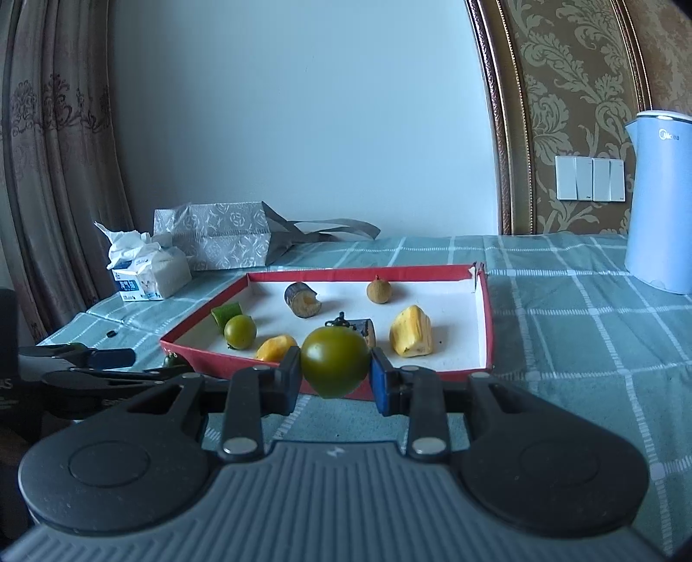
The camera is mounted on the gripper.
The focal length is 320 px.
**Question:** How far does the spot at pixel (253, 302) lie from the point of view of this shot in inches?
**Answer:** 17.1 inches

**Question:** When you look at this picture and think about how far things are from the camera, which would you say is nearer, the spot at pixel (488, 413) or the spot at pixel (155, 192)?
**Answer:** the spot at pixel (488, 413)

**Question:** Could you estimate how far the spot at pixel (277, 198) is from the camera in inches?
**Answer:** 33.9 inches

